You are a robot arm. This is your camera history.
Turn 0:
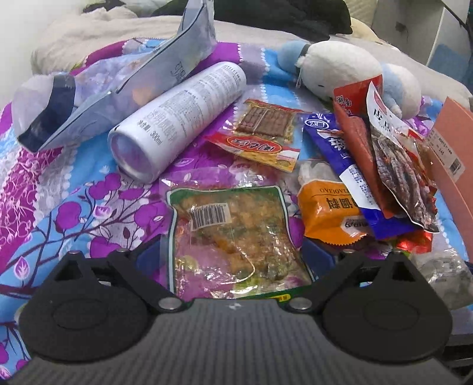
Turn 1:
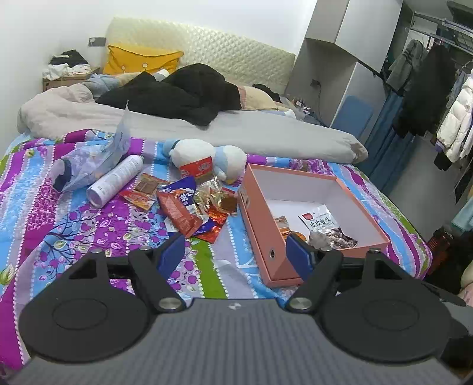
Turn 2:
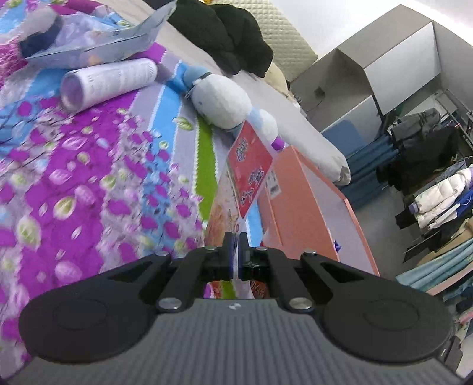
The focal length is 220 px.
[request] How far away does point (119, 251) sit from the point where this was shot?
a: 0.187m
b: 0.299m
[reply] a
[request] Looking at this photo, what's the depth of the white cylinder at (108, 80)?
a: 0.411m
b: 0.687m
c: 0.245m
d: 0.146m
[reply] c
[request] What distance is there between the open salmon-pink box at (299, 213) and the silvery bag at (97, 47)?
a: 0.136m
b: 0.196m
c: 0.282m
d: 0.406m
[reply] d
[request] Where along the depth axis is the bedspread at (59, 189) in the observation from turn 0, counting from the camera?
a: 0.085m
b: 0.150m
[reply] b
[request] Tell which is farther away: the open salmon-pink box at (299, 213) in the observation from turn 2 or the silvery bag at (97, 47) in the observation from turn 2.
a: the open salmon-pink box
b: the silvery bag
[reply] a
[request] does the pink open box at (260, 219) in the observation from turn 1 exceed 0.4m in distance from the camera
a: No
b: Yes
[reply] b
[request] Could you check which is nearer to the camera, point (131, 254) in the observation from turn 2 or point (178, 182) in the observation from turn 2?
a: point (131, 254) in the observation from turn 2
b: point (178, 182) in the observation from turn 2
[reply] a
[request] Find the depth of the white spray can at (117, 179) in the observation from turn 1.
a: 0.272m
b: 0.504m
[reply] b
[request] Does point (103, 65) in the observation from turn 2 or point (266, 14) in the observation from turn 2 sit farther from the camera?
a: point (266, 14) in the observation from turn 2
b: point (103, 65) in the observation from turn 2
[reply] a
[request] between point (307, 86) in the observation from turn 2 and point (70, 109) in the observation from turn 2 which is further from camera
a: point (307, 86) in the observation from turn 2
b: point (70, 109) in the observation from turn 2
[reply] a
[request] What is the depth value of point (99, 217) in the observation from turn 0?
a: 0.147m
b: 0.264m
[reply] a
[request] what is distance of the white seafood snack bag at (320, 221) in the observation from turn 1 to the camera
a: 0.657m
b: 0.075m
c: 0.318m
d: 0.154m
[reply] a
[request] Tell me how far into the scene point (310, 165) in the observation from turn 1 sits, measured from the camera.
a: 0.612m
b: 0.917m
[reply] b
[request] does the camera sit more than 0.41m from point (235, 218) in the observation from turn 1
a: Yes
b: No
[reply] a
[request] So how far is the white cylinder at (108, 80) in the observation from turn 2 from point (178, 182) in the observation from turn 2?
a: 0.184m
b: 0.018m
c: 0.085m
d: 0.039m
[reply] a
